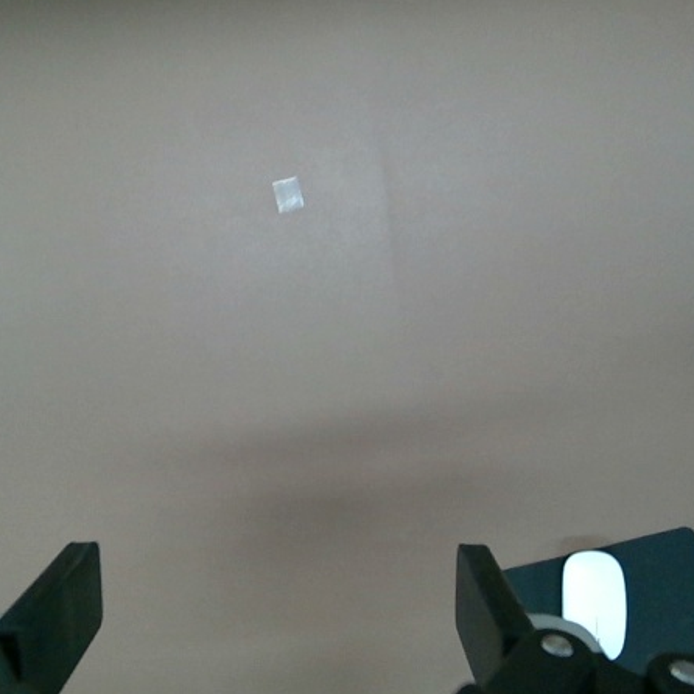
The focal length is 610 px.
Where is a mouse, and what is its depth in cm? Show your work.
Position in the image: (595, 601)
Edges: (562, 605), (626, 605)
Size in pixels = 626 - 562 = 64 px
Physical size ≈ 6.0 cm
Depth = focal length · physical size / size in pixels = 610 · 6.0 / 64 = 57.2 cm
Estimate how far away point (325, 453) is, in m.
0.591
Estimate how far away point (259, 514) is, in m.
0.598
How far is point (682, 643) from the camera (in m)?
0.581
